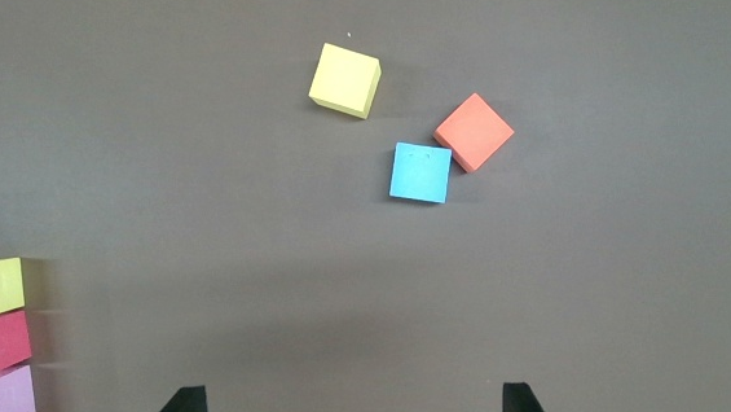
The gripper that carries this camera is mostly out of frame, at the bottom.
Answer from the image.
**How far must the jaws travel forward to reach the level of the light blue block located at 421,166?
(A) 39 centimetres
(B) 22 centimetres
(C) 12 centimetres
(D) 6 centimetres**
(A)

**distance camera the yellow cube located at 347,78
(A) 55 centimetres
(B) 97 centimetres
(C) 171 centimetres
(D) 31 centimetres**
(A)

**which direction should the robot hand go, and how much, to face the light blue block located at 421,166 straight on
(A) right 5 centimetres, then down 6 centimetres
(B) left 5 centimetres, then down 6 centimetres
(C) right 5 centimetres, then up 6 centimetres
(D) left 5 centimetres, then up 6 centimetres**
(C)

**To get the yellow cube located at 347,78 straight ahead of the gripper, up or down in its camera view?
(A) up
(B) down**
(A)

**Which direction and how far sideways to align the fingertips with the yellow cube located at 347,78?
(A) right 3 centimetres
(B) left 3 centimetres**
(B)

